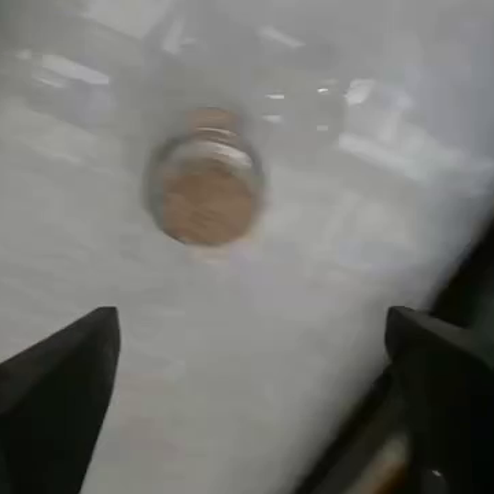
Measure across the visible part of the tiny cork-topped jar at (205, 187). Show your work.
Actual span ≈ 5.1 cm
Edges: (179, 135), (232, 241)
Span in pixels = √((232 − 179)² + (241 − 135)²) = 119 px
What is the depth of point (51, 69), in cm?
17.9
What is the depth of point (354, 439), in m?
0.271
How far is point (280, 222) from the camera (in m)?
0.213
